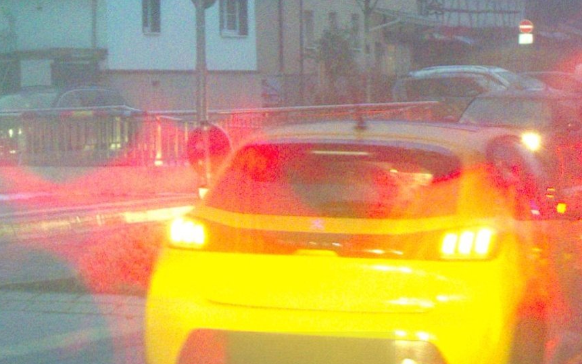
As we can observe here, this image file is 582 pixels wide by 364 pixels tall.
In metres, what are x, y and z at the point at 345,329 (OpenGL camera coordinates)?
(0.22, -0.60, -9.60)

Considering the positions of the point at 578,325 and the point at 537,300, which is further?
the point at 578,325

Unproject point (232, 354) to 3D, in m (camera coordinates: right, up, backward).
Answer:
(-0.24, -0.71, -9.66)

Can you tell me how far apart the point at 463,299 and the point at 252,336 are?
89 centimetres

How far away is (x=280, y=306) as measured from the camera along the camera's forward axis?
970 cm

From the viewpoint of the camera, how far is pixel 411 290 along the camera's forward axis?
9.59 m

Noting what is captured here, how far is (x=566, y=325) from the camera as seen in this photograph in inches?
415

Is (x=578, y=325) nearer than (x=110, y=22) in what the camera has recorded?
Yes

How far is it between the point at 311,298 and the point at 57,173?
20.1 m

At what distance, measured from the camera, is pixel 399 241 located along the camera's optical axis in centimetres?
965

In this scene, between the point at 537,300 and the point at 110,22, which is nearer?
the point at 537,300

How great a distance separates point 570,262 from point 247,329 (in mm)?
1928

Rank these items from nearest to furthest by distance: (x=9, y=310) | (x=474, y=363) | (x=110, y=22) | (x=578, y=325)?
1. (x=474, y=363)
2. (x=578, y=325)
3. (x=9, y=310)
4. (x=110, y=22)

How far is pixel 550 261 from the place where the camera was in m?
10.4

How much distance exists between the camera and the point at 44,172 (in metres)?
29.6

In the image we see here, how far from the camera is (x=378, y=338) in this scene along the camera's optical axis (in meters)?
9.58

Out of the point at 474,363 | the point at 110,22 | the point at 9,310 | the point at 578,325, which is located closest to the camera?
the point at 474,363

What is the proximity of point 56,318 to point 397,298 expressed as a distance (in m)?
6.28

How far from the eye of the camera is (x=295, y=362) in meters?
9.66

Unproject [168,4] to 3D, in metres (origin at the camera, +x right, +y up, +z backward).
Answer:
(-3.17, 4.57, -59.99)

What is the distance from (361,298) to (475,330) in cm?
48

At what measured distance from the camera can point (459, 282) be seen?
9.61m

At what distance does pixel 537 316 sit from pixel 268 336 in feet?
3.90
